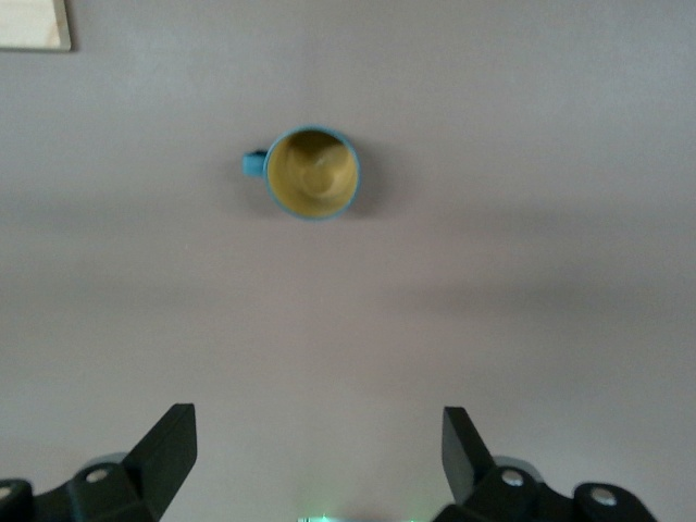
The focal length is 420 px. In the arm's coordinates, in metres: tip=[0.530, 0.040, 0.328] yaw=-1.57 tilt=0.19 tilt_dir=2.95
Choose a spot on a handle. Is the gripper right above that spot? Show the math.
Handle: at (252, 162)
Where the gripper would land: (348, 228)
Offset right in the picture ≈ -0.082 m
Offset up in the picture ≈ 0.080 m
Picture right, in the arm's axes = (cos(yaw), sin(yaw)) = (cos(-1.57), sin(-1.57)) = (0.001, -1.000)
Picture up, in the arm's axes = (-sin(yaw), cos(yaw)) = (1.000, 0.001)
Move = offset right × picture right + offset up × picture up = -0.082 × (0.001, -1.000) + 0.080 × (1.000, 0.001) = (0.080, 0.082) m
New position = tip + move = (0.530, 0.040) + (0.080, 0.082) = (0.610, 0.122) m
Length of the move = √(0.080² + 0.082²) = 0.115 m
Lined up (within 0.02 m)? 0.115 ≥ 0.02, so no
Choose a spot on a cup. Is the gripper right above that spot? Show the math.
Cup: at (310, 165)
Where the gripper would land: (348, 228)
Offset right in the picture ≈ -0.041 m
Offset up in the picture ≈ 0.070 m
Picture right, in the arm's axes = (cos(yaw), sin(yaw)) = (cos(-1.57), sin(-1.57)) = (0.001, -1.000)
Picture up, in the arm's axes = (-sin(yaw), cos(yaw)) = (1.000, 0.001)
Move = offset right × picture right + offset up × picture up = -0.041 × (0.001, -1.000) + 0.070 × (1.000, 0.001) = (0.070, 0.041) m
New position = tip + move = (0.530, 0.040) + (0.070, 0.041) = (0.600, 0.081) m
Length of the move = √(0.070² + 0.041²) = 0.081 m
Lined up (within 0.02 m)? 0.081 ≥ 0.02, so no
